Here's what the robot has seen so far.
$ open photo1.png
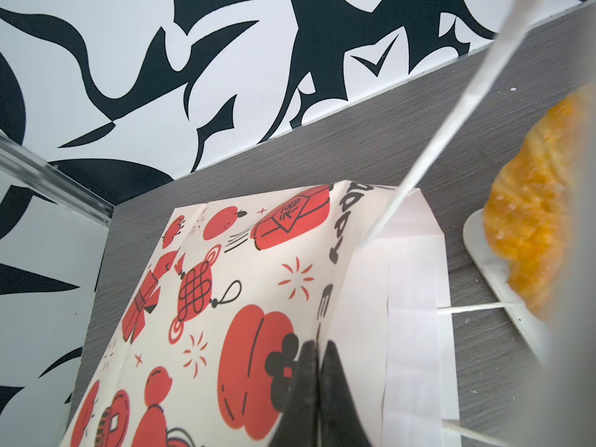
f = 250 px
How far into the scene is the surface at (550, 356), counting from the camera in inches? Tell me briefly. It's about 8.4 inches away.
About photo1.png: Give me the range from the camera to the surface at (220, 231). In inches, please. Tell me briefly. 8.8 inches, roughly.
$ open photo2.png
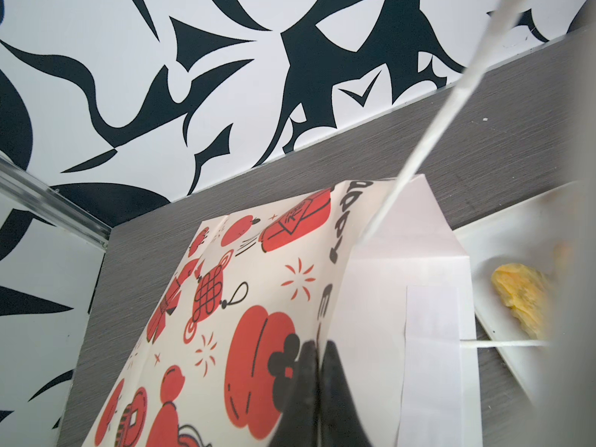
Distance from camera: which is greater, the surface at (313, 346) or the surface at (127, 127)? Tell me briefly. Probably the surface at (127, 127).
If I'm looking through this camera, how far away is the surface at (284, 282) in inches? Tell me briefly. The surface at (284, 282) sits about 5.1 inches away.
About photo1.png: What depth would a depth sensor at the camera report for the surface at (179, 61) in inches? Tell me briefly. The camera is 15.0 inches from the surface at (179, 61).
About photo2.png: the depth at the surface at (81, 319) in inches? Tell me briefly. That's 19.5 inches.
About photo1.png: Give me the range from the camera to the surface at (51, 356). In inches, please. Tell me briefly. Around 16.2 inches.
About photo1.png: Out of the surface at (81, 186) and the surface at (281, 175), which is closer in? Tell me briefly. The surface at (281, 175).
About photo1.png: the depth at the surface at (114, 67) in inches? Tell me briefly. It's 14.6 inches away.
